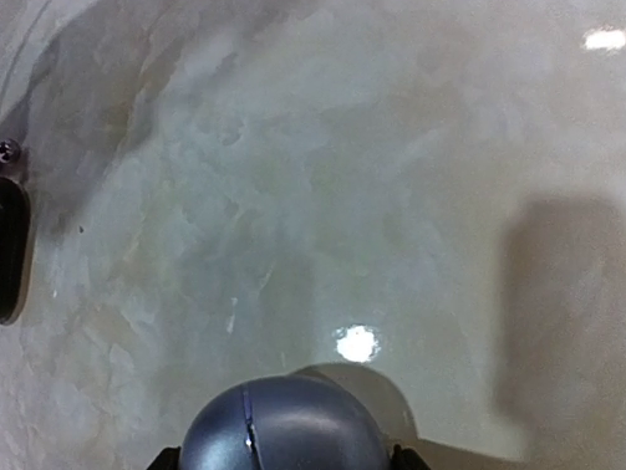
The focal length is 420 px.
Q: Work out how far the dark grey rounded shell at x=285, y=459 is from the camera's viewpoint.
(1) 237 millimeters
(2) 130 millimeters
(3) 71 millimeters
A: 3
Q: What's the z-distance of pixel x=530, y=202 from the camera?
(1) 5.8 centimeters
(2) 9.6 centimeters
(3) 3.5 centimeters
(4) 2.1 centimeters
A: 2
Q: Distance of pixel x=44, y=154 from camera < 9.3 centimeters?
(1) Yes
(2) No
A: 2
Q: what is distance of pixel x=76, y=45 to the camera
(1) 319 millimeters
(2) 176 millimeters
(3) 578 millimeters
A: 2
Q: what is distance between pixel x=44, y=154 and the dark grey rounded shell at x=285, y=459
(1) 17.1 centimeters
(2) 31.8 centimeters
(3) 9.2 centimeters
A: 1
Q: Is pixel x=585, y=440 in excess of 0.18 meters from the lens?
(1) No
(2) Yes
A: 1
